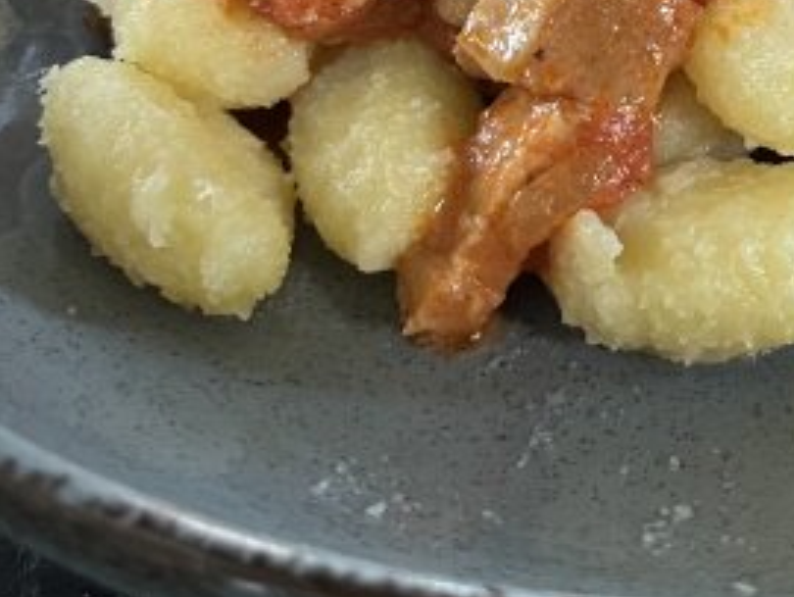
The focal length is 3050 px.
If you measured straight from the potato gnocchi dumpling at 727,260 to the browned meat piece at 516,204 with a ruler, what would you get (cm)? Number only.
2.3
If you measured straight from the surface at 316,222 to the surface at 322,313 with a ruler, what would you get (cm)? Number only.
1.0
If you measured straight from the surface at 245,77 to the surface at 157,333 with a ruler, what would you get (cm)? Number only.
3.3
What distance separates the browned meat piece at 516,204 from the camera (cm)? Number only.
31.5
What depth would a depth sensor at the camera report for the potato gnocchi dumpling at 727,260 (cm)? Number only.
31.2
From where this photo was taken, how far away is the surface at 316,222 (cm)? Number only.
32.5
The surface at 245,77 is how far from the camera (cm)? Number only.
33.0
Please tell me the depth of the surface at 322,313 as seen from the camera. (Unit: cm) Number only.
32.0
